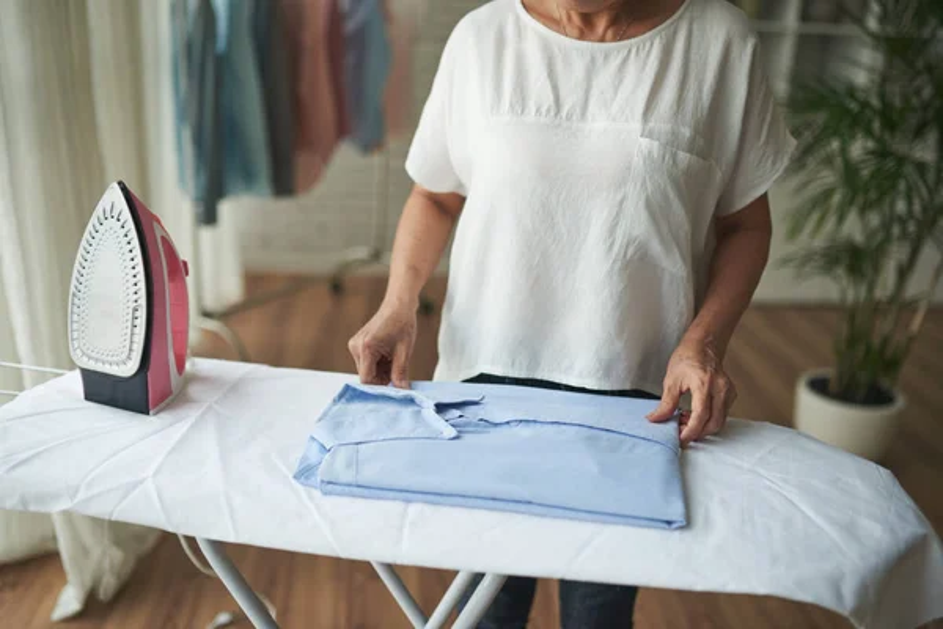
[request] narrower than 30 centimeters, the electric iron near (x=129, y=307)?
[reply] Yep.
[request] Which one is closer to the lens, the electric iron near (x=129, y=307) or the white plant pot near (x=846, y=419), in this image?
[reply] The closer one is the electric iron.
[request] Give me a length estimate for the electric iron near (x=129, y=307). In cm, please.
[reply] Somewhere around 25.5 centimeters.
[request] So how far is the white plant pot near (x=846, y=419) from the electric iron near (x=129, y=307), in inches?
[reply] 78.5 inches
